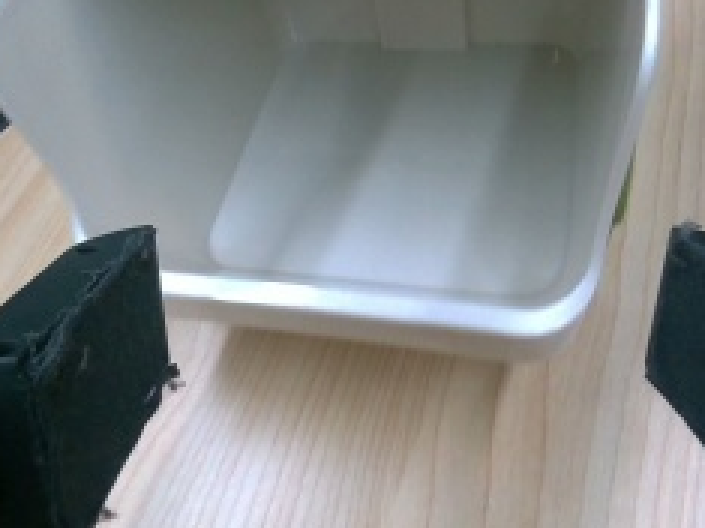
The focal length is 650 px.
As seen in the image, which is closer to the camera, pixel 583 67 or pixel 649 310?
pixel 649 310

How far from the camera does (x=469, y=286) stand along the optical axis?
21.9cm

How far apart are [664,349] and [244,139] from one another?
204 millimetres

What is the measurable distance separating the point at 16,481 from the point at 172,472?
0.14 m

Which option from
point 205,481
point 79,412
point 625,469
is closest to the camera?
point 79,412

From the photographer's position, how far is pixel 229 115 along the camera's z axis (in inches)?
10.15

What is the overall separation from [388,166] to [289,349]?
81 mm

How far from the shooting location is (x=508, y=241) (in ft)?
0.74

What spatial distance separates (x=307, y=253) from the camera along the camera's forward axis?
237 millimetres

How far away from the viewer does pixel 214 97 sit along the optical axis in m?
0.25

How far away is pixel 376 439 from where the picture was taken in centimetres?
19.9

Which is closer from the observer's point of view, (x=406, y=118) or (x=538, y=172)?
(x=538, y=172)

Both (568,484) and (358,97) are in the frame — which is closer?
(568,484)

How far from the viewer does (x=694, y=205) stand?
0.22m

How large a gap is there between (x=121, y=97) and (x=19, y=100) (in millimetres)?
38

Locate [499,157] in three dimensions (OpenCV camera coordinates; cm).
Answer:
(5.5, -4.0, 24.3)

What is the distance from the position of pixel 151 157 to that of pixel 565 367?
0.493ft

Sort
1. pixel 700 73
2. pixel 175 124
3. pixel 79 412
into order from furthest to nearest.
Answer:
pixel 700 73, pixel 175 124, pixel 79 412

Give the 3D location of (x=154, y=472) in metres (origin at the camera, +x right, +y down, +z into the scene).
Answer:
(-0.063, 0.066, 0.206)

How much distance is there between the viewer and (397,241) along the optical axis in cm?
23.3

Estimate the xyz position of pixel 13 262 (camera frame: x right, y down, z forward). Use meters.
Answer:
(-0.136, -0.001, 0.262)

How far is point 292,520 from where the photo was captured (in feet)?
0.62

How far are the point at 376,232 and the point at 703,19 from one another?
0.532 ft
